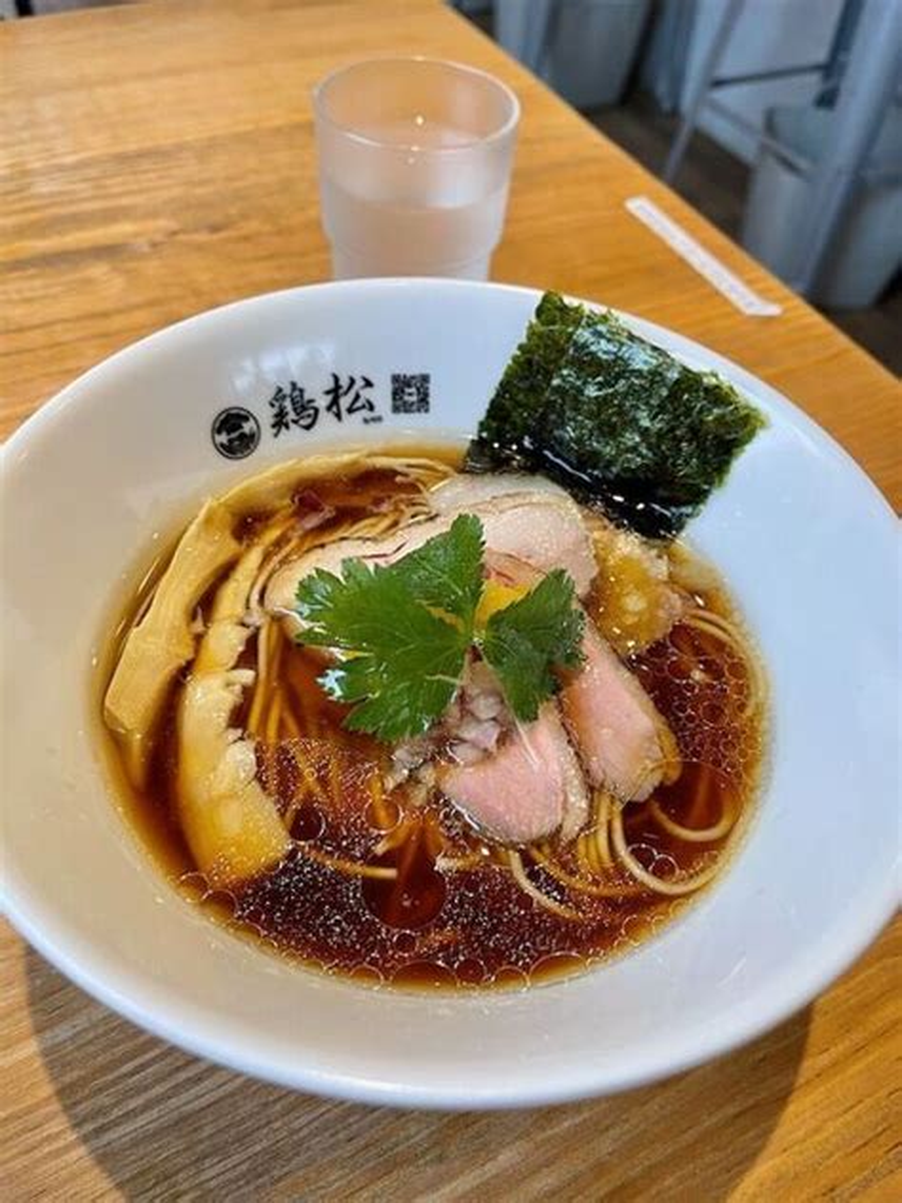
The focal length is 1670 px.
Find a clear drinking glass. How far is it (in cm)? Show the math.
Pixel: (413, 166)
Endpoints: (411, 275), (415, 58)
Apparent size = √((415 - 411)² + (275 - 58)²) = 217 px
True size ≈ 6.8 cm
Distance = focal length × true size / apparent size = 1670 × 6.8 / 217 = 52.3 cm
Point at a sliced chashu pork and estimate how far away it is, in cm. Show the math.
Pixel: (505, 532)
Endpoints: (273, 577), (581, 524)
Apparent size = √((581 - 273)² + (577 - 524)²) = 313 px
True size ≈ 8.5 cm
Distance = focal length × true size / apparent size = 1670 × 8.5 / 313 = 45.4 cm
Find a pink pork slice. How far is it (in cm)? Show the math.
Pixel: (617, 726)
Endpoints: (587, 623), (647, 796)
Apparent size = √((647 - 587)² + (796 - 623)²) = 183 px
True size ≈ 4.7 cm
Distance = focal length × true size / apparent size = 1670 × 4.7 / 183 = 42.9 cm
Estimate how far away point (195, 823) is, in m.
0.402
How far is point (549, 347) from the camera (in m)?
0.467
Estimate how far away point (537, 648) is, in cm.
41.3
